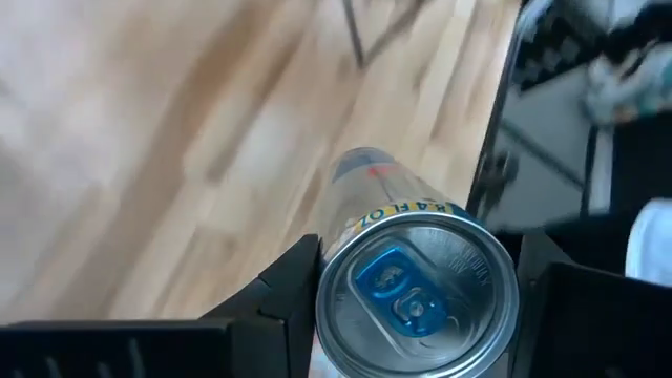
Q1. Under 10 inches from the camera, the spot at (242,40)?
A1. No.

Q2. Under 6 inches from the camera, the spot at (175,289)?
A2. No.

Q3. Under 2.4 inches from the camera, the spot at (438,270)?
A3. No.

Q4. Under 9 inches from the camera, the spot at (51,23)?
A4. No.

Q5. Under 8 inches from the camera, the spot at (215,263)?
A5. No.

Q6. Under 7 inches from the camera, the spot at (215,182)?
A6. No.

Q7. From the camera, how far is the spot at (446,146)?
A7. 20.2 inches.

